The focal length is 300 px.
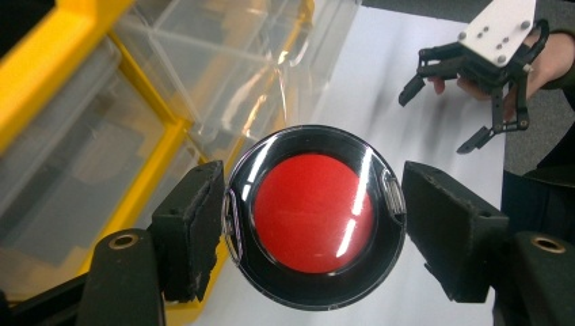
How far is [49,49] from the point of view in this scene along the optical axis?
10.5 centimetres

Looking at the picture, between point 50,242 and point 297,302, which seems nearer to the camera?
point 297,302

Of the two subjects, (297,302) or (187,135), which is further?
(187,135)

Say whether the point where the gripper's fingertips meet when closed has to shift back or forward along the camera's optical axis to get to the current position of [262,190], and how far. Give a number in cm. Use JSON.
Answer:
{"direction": "back", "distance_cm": 2.6}

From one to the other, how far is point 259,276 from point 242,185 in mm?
26

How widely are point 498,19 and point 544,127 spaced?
1.169 meters

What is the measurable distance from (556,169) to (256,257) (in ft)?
2.057

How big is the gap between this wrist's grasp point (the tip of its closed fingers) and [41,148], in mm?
113

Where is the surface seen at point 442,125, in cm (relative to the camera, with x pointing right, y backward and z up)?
(22.8, -43.2, 5.5)

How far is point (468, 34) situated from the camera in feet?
0.964

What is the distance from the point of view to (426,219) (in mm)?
84

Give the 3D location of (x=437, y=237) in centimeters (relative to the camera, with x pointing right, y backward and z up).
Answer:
(4.0, -7.9, -2.0)

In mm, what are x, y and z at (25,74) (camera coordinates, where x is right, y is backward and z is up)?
(-91, -101, 31)

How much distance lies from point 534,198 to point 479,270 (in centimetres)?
51.9

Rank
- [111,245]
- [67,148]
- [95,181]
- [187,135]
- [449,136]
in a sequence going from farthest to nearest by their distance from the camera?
[449,136] > [187,135] > [95,181] > [67,148] > [111,245]

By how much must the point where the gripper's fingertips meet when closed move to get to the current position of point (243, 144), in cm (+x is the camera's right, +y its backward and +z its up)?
(-5.6, -19.5, 2.7)

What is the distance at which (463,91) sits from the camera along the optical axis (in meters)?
0.451

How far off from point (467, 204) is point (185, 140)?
0.610ft

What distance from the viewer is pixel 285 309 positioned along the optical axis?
1.133 feet

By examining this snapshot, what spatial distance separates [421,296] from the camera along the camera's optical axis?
1.120ft

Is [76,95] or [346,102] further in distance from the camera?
[346,102]

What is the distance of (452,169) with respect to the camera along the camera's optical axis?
15.86 inches

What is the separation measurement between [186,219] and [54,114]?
97 mm

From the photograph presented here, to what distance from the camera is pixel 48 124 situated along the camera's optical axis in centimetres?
11.9

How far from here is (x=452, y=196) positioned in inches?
2.93

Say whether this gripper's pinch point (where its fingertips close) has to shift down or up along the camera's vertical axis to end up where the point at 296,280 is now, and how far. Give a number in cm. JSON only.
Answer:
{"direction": "down", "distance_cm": 2.5}

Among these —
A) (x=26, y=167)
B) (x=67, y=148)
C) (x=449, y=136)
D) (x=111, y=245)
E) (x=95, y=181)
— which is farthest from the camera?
(x=449, y=136)
